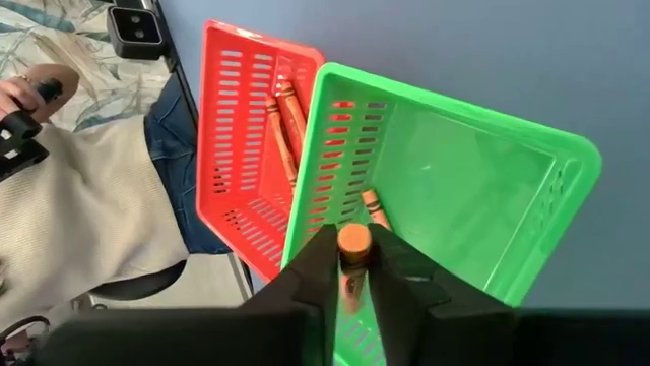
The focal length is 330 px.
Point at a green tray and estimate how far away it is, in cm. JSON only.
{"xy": [481, 177], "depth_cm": 16.8}
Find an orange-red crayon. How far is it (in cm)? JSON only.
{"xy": [369, 194], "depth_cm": 21.0}
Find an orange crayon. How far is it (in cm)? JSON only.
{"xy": [355, 238], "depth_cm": 9.3}
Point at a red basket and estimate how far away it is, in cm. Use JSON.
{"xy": [245, 196], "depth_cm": 29.5}
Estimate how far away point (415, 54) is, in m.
0.182
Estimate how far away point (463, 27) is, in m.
0.162
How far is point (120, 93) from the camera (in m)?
1.868
